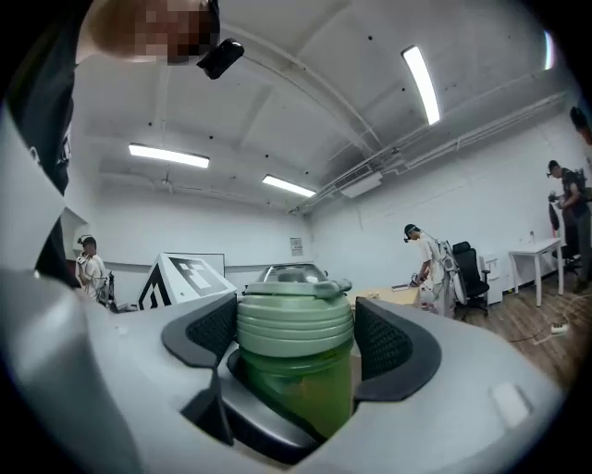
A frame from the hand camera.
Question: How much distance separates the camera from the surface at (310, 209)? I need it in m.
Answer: 4.717 m.

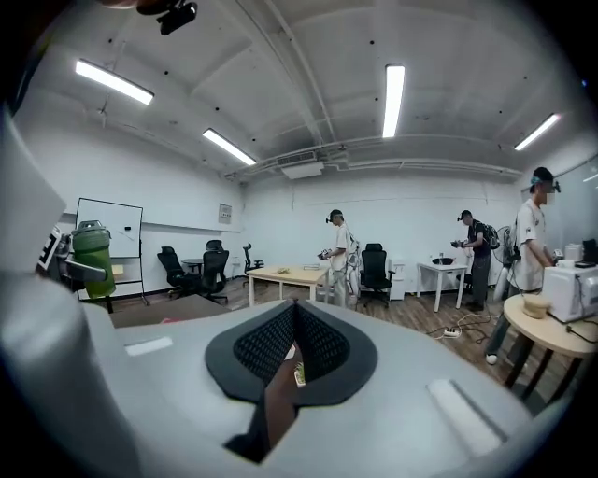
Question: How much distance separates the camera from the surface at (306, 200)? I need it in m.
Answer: 3.576 m.

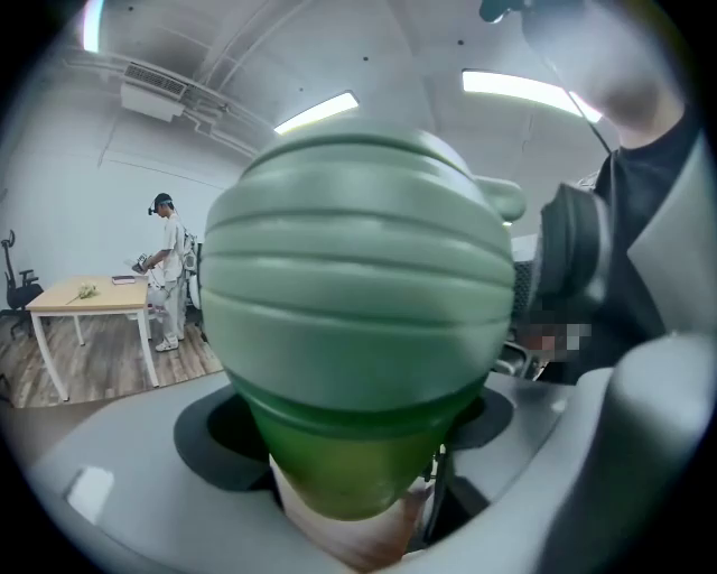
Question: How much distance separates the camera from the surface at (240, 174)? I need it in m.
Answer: 2.390 m.

